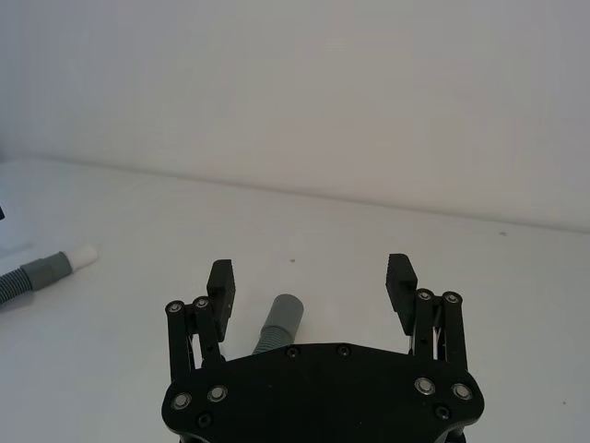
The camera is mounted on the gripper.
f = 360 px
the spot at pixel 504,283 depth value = 17.4 in
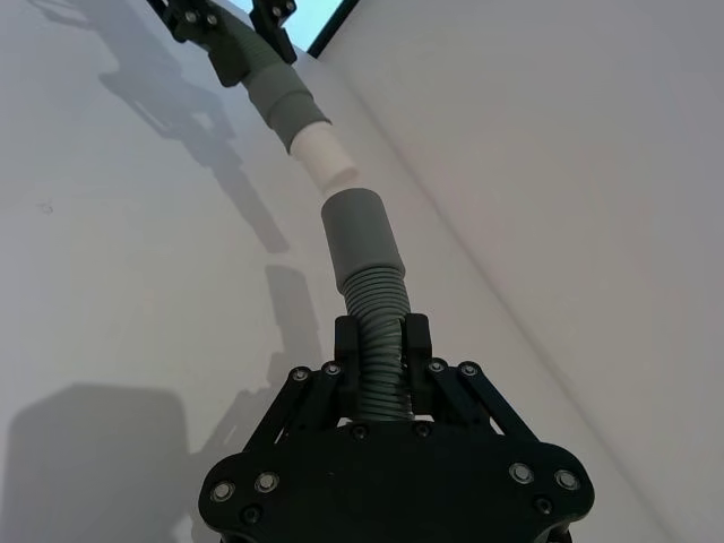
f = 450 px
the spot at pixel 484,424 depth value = 5.1 in
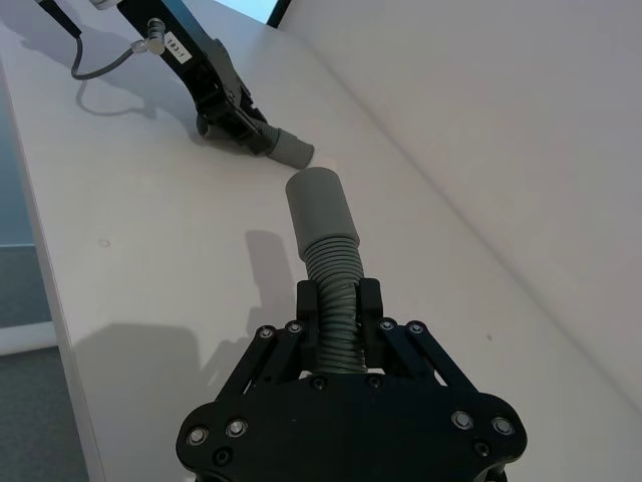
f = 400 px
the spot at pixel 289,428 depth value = 4.2 in
